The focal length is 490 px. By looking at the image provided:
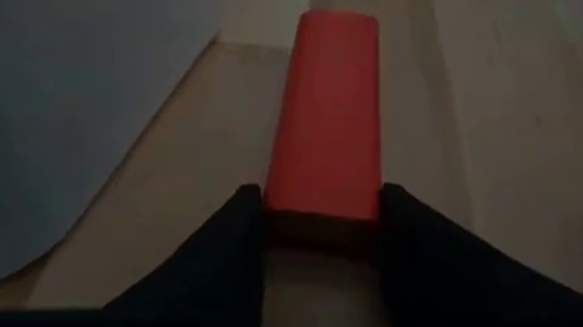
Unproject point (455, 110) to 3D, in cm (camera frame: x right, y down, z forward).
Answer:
(4.7, -1.6, 14.3)

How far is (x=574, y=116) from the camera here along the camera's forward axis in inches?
5.68

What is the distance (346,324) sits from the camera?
99mm

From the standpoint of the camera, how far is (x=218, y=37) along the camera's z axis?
16.0cm

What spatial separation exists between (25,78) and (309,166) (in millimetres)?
57

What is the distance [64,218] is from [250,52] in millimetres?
79

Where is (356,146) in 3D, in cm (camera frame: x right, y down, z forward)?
(1.4, -0.4, 11.1)

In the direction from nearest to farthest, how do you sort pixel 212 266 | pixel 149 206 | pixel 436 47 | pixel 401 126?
pixel 212 266, pixel 149 206, pixel 401 126, pixel 436 47

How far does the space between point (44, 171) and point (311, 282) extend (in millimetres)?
57

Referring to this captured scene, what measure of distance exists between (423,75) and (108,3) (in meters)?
0.099

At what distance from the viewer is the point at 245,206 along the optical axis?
0.093 metres

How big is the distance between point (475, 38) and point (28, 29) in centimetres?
14.3

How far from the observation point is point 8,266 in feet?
0.315

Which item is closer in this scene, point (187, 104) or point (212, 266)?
point (212, 266)

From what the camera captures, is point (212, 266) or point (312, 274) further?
point (312, 274)

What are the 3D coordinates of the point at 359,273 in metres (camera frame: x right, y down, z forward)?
(0.014, 0.023, 0.106)

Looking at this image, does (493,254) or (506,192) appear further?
(506,192)

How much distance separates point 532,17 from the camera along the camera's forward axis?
0.587 feet

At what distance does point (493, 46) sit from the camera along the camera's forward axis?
16.6 cm

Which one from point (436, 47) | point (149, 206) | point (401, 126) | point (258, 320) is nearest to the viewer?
point (258, 320)

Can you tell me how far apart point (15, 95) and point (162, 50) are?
4.9cm

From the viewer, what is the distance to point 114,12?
0.302ft

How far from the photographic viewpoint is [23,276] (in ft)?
0.331
